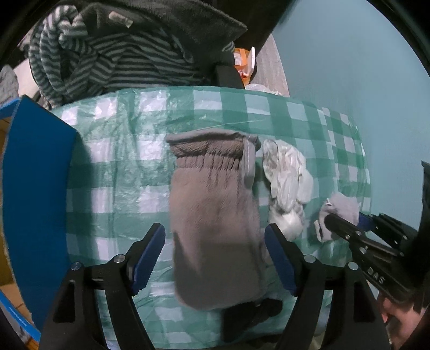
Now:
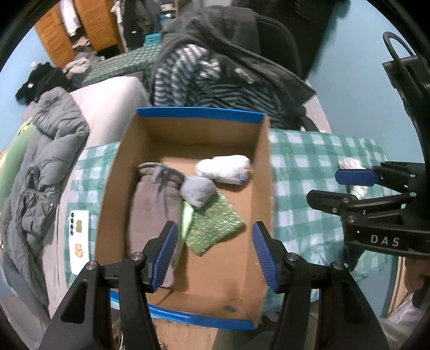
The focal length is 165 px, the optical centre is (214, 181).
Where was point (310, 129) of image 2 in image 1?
[225, 84]
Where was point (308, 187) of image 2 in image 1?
[153, 201]
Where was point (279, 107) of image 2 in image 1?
[184, 53]
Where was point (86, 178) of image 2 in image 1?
out of view
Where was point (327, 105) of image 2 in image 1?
[289, 62]
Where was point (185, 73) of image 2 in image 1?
[49, 42]
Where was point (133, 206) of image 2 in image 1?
out of view
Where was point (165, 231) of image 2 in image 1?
on the gripper
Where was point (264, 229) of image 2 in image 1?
on the gripper
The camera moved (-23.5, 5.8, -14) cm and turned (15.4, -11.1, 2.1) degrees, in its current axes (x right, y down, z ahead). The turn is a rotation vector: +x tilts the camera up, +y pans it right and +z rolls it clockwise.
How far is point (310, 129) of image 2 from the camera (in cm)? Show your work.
Same point in image 1: (225, 84)
Lens distortion: too large to triangulate
Depth ≈ 44.1 cm
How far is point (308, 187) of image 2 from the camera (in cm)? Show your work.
Same point in image 1: (153, 201)
Lens distortion: too large to triangulate
Depth ≈ 31.1 cm
